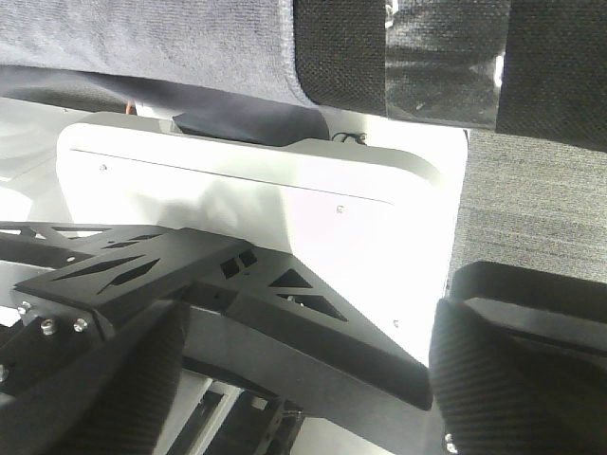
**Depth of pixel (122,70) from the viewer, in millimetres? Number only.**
259

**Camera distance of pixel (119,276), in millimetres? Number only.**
359

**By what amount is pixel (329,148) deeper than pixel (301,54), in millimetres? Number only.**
237

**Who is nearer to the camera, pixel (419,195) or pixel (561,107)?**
pixel (561,107)

